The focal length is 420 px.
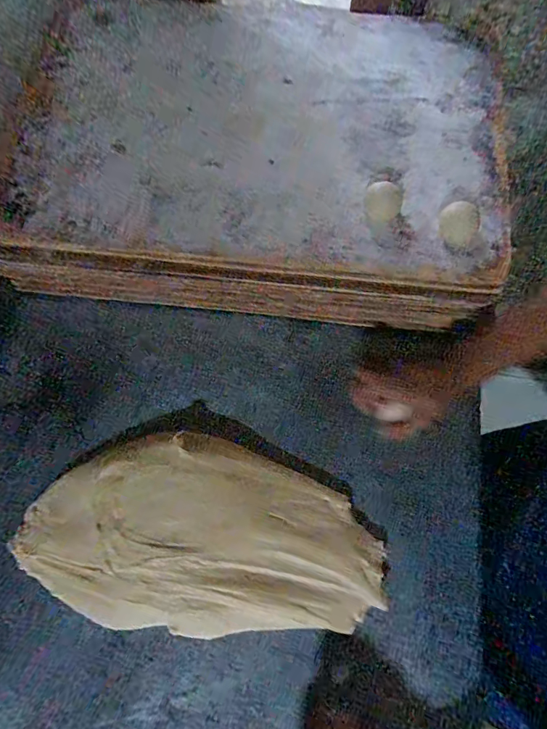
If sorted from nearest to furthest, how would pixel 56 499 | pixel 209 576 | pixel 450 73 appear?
pixel 209 576 < pixel 56 499 < pixel 450 73

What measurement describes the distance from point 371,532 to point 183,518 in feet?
0.640

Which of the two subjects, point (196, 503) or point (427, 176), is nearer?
point (196, 503)

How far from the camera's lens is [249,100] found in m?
0.558

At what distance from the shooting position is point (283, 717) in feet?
1.231

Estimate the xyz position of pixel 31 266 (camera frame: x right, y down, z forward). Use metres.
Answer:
(-0.296, -0.119, 0.537)

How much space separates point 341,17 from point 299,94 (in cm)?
17.0

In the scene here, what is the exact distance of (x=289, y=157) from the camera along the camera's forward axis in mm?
524

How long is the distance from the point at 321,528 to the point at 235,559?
9.1cm

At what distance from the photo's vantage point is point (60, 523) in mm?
437

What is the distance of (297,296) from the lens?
0.509 meters

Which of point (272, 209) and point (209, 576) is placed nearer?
point (209, 576)

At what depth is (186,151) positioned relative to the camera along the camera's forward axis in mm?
531

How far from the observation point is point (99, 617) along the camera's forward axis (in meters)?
0.407

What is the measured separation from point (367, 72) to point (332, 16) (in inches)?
5.43

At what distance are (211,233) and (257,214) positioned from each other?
0.058 metres

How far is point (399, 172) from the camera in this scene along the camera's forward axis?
1.644ft

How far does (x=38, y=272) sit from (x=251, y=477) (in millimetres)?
369

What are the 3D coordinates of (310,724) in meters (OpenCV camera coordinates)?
(0.034, 0.330, 0.363)

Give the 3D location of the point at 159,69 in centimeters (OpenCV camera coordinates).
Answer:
(-14.3, -37.4, 56.3)

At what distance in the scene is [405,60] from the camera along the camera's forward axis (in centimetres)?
58.0

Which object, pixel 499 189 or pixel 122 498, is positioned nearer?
pixel 122 498

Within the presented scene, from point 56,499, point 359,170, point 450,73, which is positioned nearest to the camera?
point 56,499
